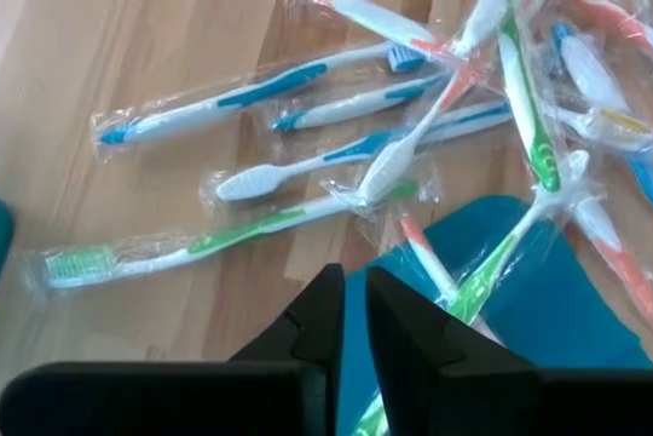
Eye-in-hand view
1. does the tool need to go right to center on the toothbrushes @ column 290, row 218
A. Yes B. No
B
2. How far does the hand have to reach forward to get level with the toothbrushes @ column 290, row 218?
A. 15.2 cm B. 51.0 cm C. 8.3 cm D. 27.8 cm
C
